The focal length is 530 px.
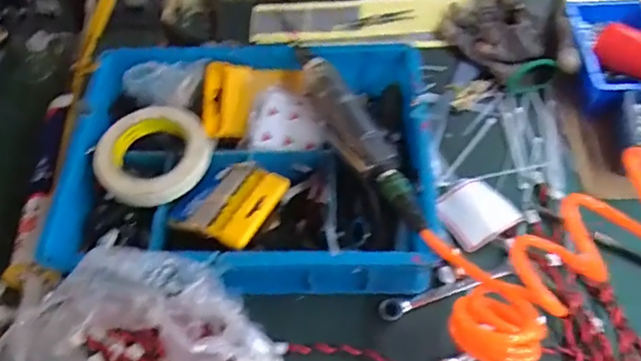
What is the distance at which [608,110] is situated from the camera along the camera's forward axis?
2.035 feet

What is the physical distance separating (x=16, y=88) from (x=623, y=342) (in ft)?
2.735

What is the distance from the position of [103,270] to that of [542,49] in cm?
57.9

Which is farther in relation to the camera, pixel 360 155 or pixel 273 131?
pixel 273 131

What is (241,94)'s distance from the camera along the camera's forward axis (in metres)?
0.625

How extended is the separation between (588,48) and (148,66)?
52.5 cm

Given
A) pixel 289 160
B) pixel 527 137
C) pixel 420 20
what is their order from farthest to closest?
1. pixel 420 20
2. pixel 527 137
3. pixel 289 160

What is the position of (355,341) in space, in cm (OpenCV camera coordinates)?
(3.5, 15.7, 51.7)

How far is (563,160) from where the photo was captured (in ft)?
2.015

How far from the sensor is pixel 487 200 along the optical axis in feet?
1.910

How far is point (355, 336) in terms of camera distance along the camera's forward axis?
52.2 cm

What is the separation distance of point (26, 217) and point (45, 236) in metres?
0.076

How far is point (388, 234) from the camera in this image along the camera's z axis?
0.536 metres

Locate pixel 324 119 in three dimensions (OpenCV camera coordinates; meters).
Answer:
(0.004, -0.066, 0.573)

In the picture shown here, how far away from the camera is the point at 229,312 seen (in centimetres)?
45.8

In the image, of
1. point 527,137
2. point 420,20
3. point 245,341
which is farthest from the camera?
point 420,20

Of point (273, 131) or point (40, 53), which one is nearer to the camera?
point (273, 131)

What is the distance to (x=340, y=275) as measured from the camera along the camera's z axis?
20.31 inches

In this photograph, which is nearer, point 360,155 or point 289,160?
point 360,155

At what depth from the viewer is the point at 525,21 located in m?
0.693

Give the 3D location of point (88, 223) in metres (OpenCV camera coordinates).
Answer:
(-0.244, 0.045, 0.559)

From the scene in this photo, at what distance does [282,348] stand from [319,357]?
0.036m

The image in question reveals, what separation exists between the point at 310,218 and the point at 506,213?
21.1cm
